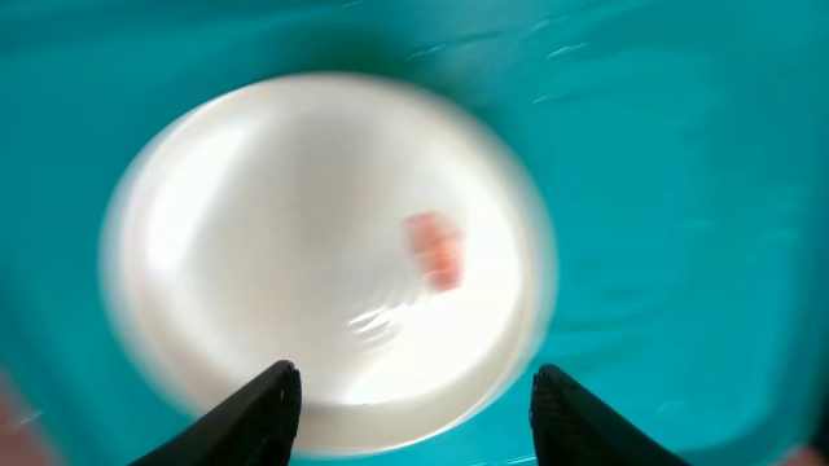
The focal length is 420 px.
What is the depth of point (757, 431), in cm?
25.3
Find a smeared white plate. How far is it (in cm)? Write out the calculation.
Pixel: (263, 269)
Endpoints: (119, 187), (543, 333)
Span in the image = sqrt((543 - 119)**2 + (333 - 187)**2) = 448 px
True span ~ 21.5 cm
Distance = focal length * true span / span in the image = 420 * 21.5 / 448 = 20.2 cm
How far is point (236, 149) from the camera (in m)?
0.180
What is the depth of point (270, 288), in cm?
20.4
